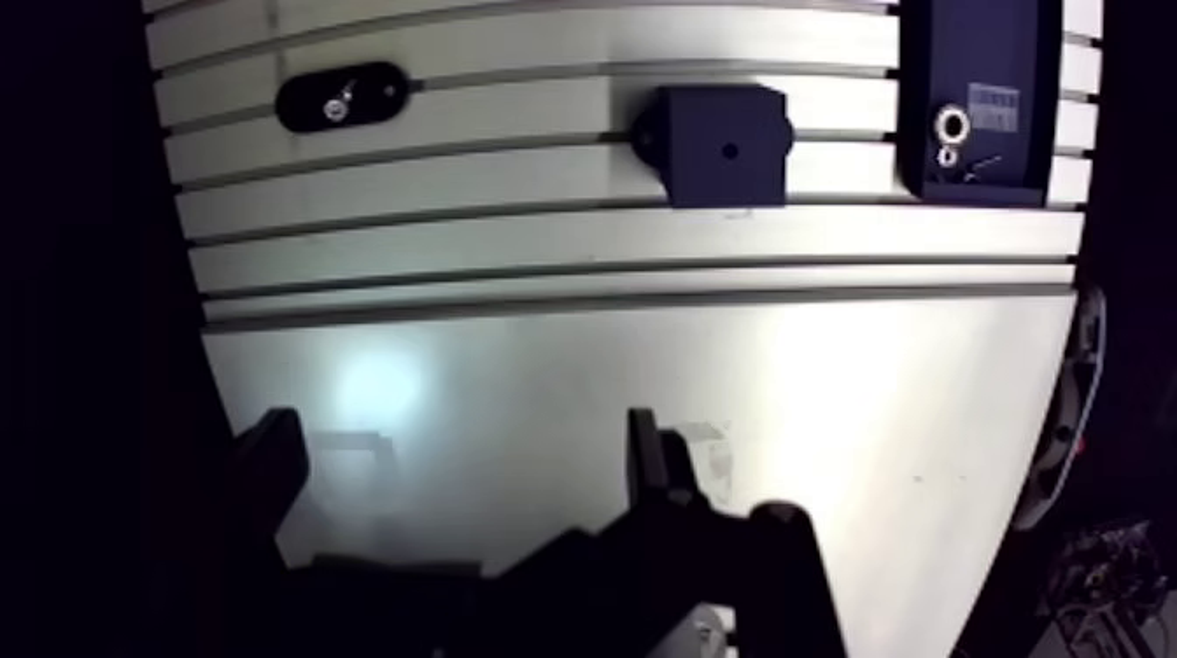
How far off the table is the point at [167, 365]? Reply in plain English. Its height is 6.4 cm.
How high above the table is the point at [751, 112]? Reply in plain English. Its height is 7.0 cm.
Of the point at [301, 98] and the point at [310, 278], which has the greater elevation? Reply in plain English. The point at [301, 98] is higher.
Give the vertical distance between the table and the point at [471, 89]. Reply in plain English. Its height is 0.0 cm.
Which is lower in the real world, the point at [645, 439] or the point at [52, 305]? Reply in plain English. The point at [52, 305] is lower.
